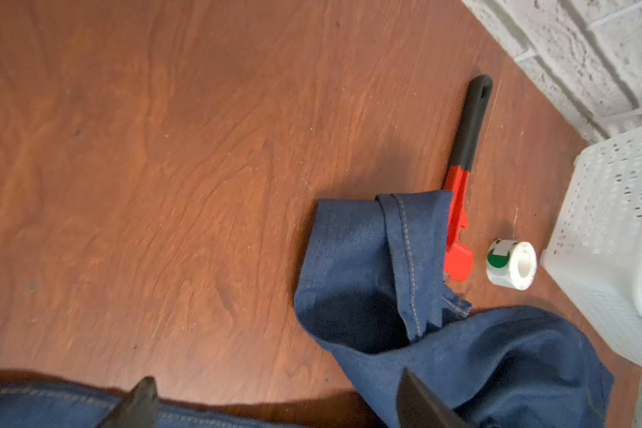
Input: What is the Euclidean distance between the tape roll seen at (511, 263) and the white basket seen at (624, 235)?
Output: about 125 millimeters
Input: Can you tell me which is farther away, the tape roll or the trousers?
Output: the tape roll
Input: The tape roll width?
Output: about 62 millimeters
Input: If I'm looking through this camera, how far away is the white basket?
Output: about 341 millimeters
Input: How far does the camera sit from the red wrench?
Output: about 321 millimeters
